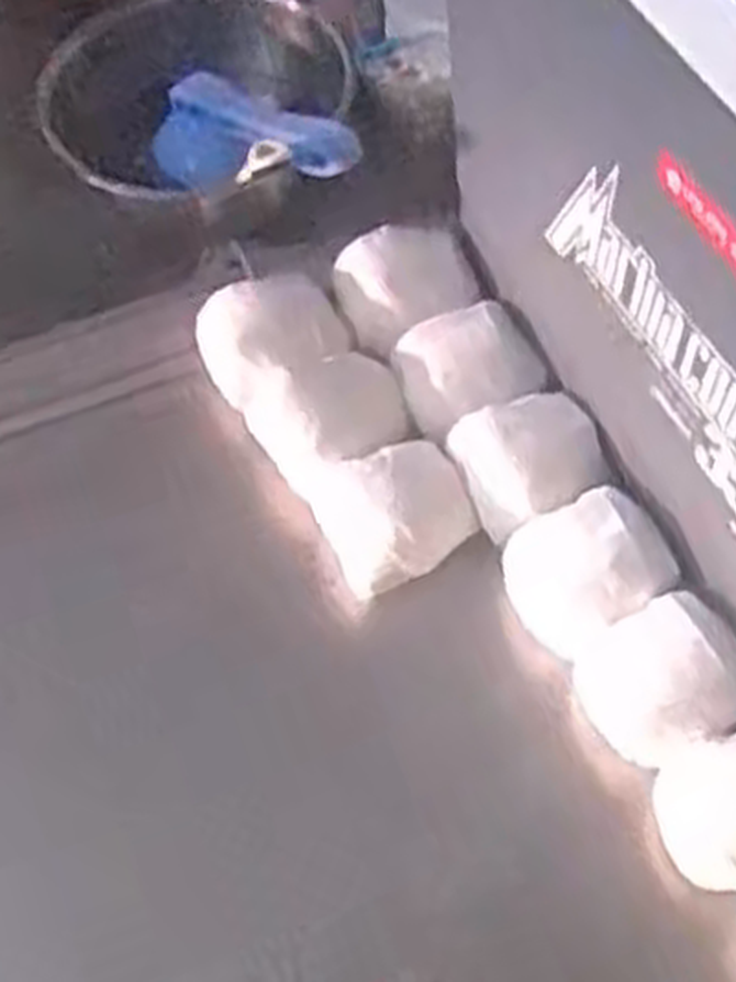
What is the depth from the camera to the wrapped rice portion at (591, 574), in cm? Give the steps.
Edge pixels: (517, 614), (651, 518)
Real span parallel to the image plane ≈ 8.5 cm
Span in the image = √((651 − 517)² + (614 − 518)²) = 165 px
Focal length ≈ 1360 px
Distance = focal length × real span / span in the image = 1360 × 8.5 / 165 = 70.1 cm
